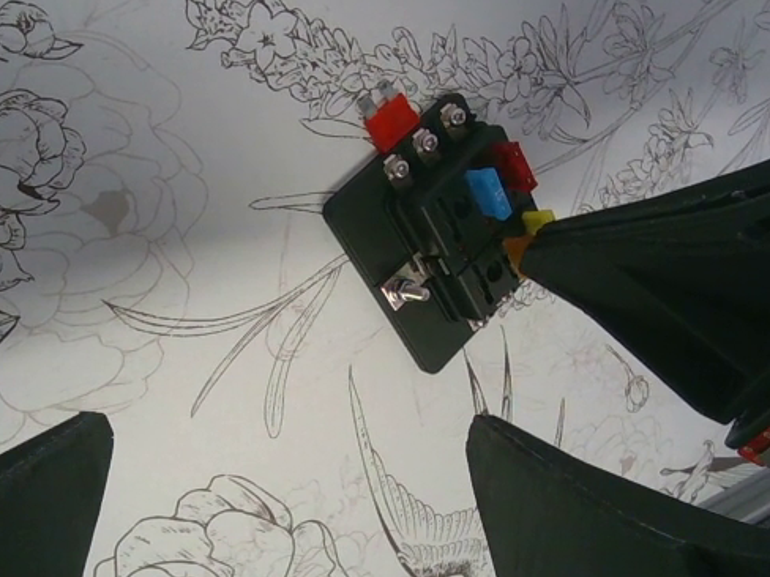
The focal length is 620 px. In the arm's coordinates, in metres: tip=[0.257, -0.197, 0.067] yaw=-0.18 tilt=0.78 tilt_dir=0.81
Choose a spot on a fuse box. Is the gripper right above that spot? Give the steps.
Fuse box: at (426, 295)
Where the gripper would land: (183, 365)
Error right in the image ≈ 0.093 m
Error up in the image ≈ 0.017 m
Image right, in the arm's axes = (cos(yaw), sin(yaw)) = (cos(-0.18), sin(-0.18)) = (0.984, -0.179)
Image up, in the arm's axes = (-sin(yaw), cos(yaw)) = (0.179, 0.984)
Move = error right * image right + error up * image up = 0.093 * (0.984, -0.179) + 0.017 * (0.179, 0.984) = (0.095, 0.000) m
New position = tip + move = (0.257, -0.197) + (0.095, 0.000) = (0.352, -0.197) m
Distance to move = sqrt(0.095^2 + 0.000^2) = 0.095 m
Lined up (within 0.02 m)? 0.095 >= 0.02, so no
